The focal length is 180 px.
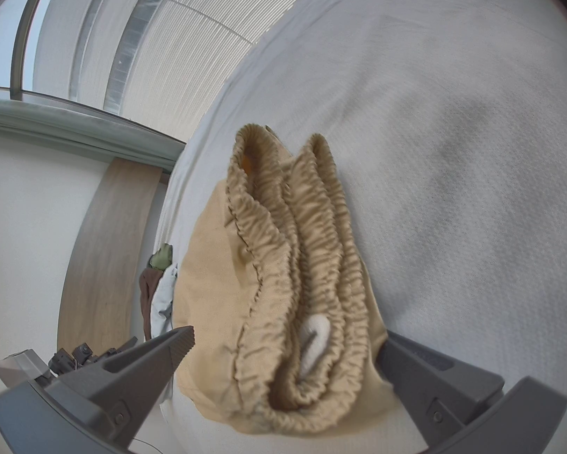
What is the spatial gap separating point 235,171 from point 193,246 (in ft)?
0.50

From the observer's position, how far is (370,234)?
0.295ft

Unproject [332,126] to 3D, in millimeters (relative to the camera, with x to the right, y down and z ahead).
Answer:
(38, -78, 128)

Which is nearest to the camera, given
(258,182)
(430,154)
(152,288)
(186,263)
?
(430,154)

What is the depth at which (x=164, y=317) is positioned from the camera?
36.5 centimetres

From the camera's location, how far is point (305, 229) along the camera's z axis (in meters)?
0.09

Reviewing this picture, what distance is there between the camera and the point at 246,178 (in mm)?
101

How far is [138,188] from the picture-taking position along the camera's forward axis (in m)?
0.99

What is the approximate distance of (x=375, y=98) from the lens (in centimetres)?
10.2

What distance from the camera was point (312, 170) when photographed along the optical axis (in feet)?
0.30

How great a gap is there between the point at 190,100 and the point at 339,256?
129.7 centimetres

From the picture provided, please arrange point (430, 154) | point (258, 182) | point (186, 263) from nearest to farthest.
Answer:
point (430, 154) → point (258, 182) → point (186, 263)

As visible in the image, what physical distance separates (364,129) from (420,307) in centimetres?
10.6

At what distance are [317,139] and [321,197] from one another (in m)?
0.04

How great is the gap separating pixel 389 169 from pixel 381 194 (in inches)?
0.59

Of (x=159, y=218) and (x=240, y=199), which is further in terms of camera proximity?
(x=159, y=218)

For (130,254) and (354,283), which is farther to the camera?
(130,254)

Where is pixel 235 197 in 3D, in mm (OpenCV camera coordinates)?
(-27, -17, 99)

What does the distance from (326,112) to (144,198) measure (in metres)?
1.28

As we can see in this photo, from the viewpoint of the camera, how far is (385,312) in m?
0.07

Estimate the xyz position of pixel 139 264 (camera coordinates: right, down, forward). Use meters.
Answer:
(-0.823, 0.205, 0.844)

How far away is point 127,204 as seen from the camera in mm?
905
